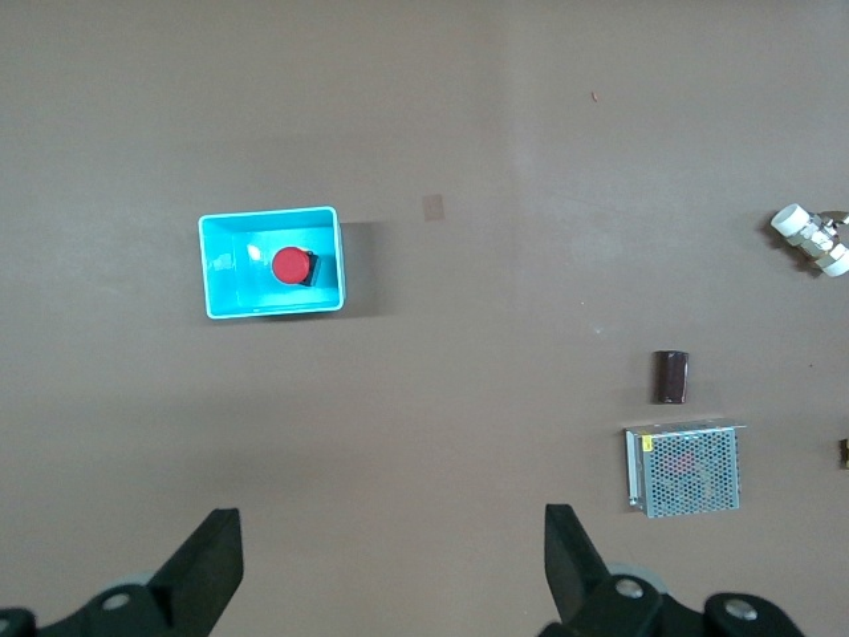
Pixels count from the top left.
Input: Quick check: width of the red button in centimeters? Say it as you would aloud.
Output: four centimetres
Input: How far back from the lens is the red button in centimeters? Say it as you would aloud.
Output: fifty-three centimetres
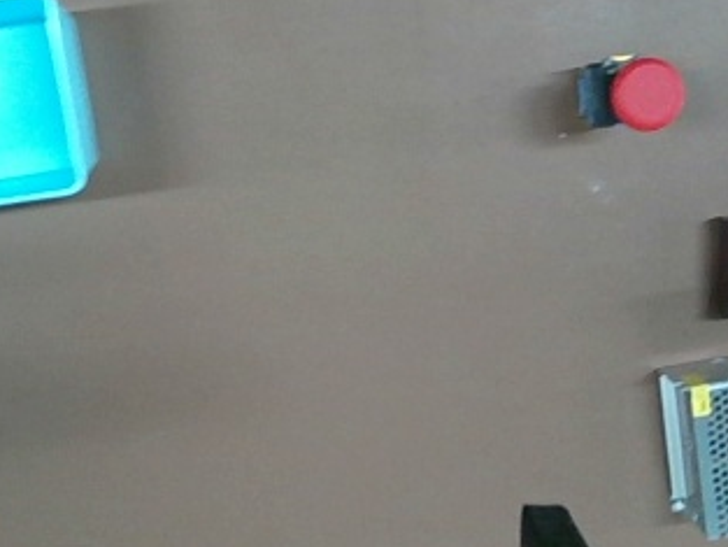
Input: Quick check: width of the red cap in centimeters? Say it as you would aloud.
Output: four centimetres
Input: How far back from the lens is the red cap in centimeters? Say it as you would aloud.
Output: forty-eight centimetres
